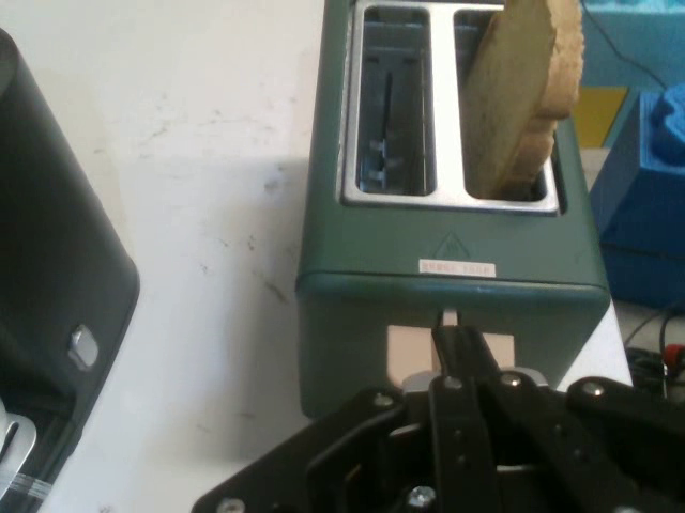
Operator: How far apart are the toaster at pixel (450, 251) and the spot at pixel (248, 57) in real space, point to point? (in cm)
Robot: 38.3 centimetres
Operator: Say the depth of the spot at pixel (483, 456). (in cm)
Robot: 10.9 centimetres
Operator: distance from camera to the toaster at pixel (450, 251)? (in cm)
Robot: 26.5 centimetres
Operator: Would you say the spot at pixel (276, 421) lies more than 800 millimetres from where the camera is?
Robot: no
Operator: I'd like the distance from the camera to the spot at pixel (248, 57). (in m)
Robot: 0.580 metres
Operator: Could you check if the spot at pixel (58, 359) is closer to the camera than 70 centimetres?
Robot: yes
